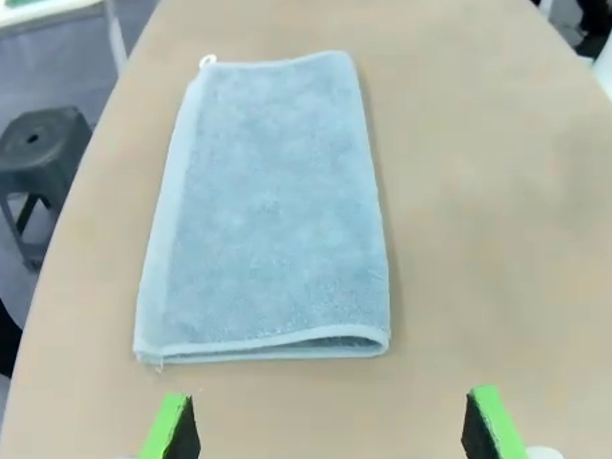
farther item, pixel 331,426 vs pixel 287,197: pixel 287,197
estimated depth of pixel 372,115 (cm): 47.0
pixel 20,90 z distance from camera (cm): 217.1
